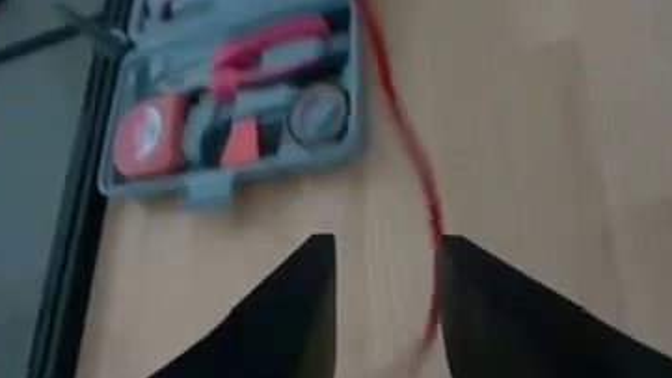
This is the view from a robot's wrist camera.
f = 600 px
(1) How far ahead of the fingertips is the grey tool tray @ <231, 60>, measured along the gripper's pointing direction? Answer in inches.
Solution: roughly 12.8 inches
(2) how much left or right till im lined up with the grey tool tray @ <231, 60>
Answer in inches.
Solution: 3.4 inches to the left
